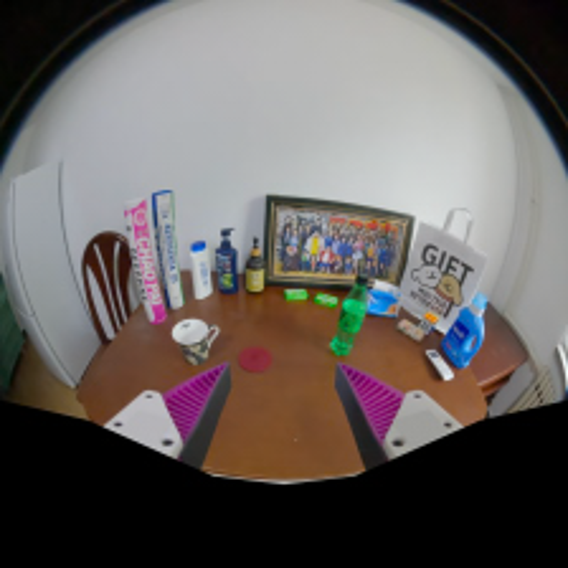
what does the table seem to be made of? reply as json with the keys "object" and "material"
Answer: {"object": "table", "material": "wood"}
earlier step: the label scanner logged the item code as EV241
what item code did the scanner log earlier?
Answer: EV241
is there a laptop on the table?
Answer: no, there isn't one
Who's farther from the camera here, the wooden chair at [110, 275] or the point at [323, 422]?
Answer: The wooden chair at [110, 275]
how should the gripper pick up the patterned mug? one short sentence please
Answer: grip it gently by the handle or around the sides and keep it upright.
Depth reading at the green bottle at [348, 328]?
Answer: 534 millimeters
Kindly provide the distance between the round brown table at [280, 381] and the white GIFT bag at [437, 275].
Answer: 647 millimeters
